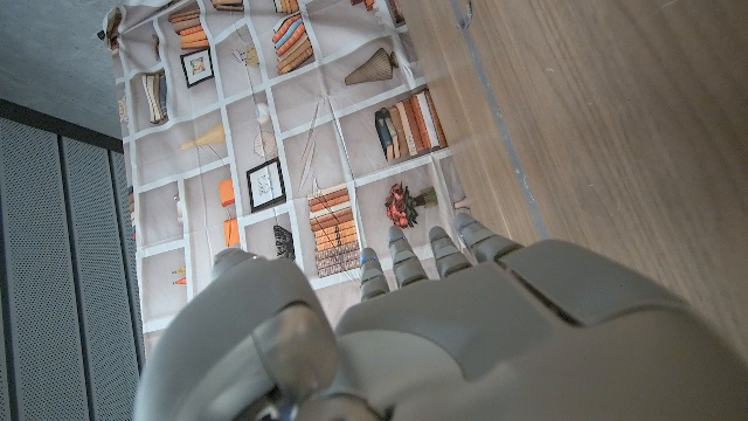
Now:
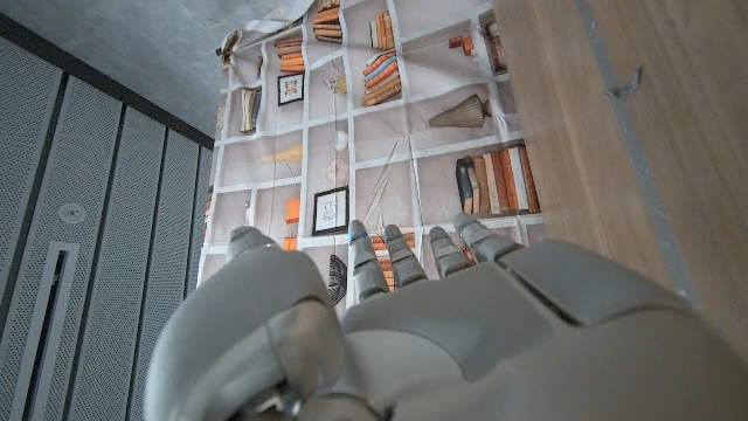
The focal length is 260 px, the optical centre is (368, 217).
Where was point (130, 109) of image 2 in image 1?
[3, 121]
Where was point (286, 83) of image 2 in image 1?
[192, 62]
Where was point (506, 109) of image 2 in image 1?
[410, 58]
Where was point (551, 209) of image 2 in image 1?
[454, 142]
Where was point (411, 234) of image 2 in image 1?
[345, 189]
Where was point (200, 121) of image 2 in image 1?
[101, 121]
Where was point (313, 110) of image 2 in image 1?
[227, 86]
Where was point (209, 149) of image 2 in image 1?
[119, 151]
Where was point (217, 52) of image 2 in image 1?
[100, 35]
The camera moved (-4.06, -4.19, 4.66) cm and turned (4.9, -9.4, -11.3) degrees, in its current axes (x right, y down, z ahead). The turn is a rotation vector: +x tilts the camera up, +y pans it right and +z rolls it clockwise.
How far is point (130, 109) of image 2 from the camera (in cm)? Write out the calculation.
Match in image 1: (3, 121)
Lens distortion: small, but non-square pixels can throw off triangulation
Depth ≈ 123.4 cm
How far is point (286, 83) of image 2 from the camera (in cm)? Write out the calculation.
Match in image 1: (192, 62)
Lens distortion: small, but non-square pixels can throw off triangulation
Depth ≈ 82.8 cm
